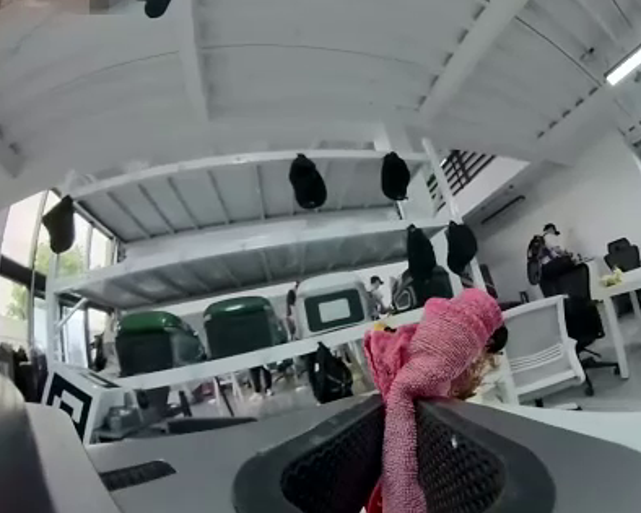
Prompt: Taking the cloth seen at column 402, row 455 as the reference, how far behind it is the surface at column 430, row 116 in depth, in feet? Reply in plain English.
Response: 6.5 ft.

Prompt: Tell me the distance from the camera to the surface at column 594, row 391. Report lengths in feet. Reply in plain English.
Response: About 3.0 ft.

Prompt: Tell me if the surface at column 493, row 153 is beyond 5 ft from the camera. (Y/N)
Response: Y

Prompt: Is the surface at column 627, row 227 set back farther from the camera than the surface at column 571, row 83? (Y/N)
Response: Y

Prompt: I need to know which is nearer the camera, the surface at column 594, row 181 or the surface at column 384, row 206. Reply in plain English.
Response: That's the surface at column 384, row 206.

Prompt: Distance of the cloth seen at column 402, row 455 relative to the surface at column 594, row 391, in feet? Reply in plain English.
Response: Around 7.5 ft, point to point.

